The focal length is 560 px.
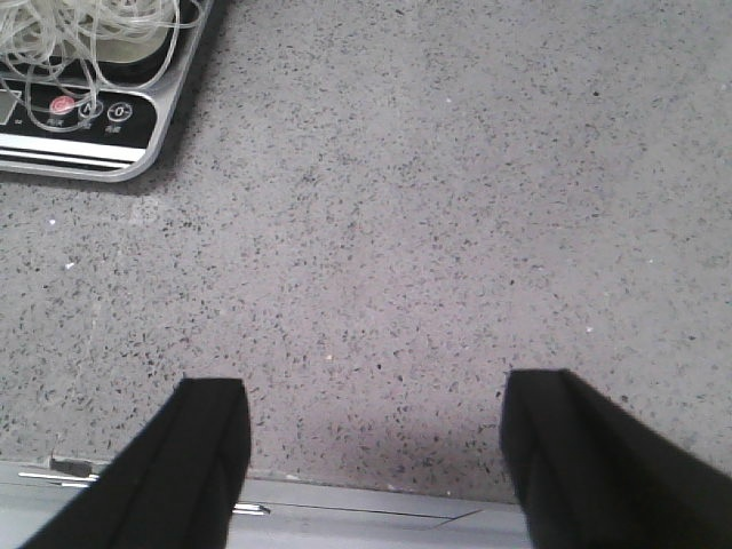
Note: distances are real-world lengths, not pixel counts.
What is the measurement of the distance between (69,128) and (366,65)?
0.161m

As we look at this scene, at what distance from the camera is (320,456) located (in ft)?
0.746

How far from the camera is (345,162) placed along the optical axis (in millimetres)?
295

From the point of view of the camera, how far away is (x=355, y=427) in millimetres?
233

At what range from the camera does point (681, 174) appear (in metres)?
0.294

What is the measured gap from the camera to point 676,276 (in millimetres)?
267

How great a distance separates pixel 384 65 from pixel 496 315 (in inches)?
6.40

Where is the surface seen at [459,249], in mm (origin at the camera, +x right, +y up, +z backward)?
(47, 6, -272)

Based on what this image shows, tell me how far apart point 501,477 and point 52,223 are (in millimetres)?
236

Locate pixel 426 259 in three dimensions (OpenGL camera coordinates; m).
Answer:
(0.030, 0.001, -0.269)

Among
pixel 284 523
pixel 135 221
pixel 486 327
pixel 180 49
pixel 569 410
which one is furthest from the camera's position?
pixel 180 49

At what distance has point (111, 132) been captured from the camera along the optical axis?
274mm

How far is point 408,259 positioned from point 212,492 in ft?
0.641

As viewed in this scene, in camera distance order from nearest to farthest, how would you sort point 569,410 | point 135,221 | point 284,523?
point 569,410 → point 284,523 → point 135,221

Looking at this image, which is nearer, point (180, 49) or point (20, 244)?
point (20, 244)

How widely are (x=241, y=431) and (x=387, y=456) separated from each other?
13.8 centimetres

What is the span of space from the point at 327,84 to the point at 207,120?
7.0 cm

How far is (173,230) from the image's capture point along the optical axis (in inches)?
10.81

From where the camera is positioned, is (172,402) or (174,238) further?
(174,238)

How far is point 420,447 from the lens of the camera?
0.230m

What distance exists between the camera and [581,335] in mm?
253

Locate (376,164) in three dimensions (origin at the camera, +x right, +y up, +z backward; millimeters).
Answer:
(8, 51, -295)
